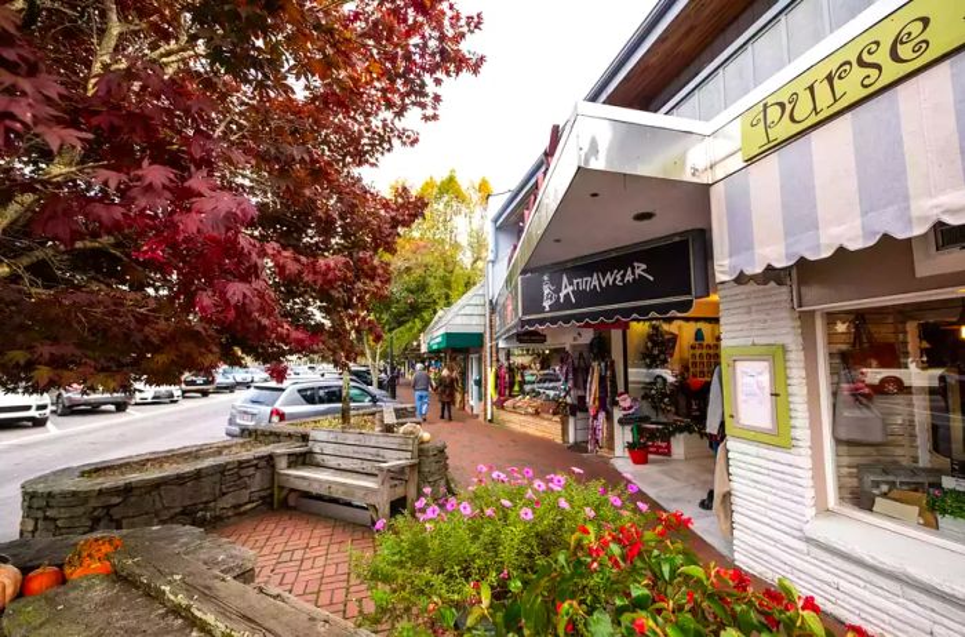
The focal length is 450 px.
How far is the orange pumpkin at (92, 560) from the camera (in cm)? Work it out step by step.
Edge pixels: (66, 579), (121, 539)
Actual size ≈ 40.5 cm
Size in pixels = √((121 − 66)² + (579 − 539)²) = 68 px
Depth = focal length × actual size / size in pixels = 450 × 40.5 / 68 = 268.0 cm
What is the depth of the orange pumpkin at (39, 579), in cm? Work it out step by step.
Edge pixels: (20, 589), (62, 570)
Actual size ≈ 25.3 cm
Size in pixels = √((62 − 20)² + (589 − 570)²) = 46 px
Depth = focal length × actual size / size in pixels = 450 × 25.3 / 46 = 247.5 cm
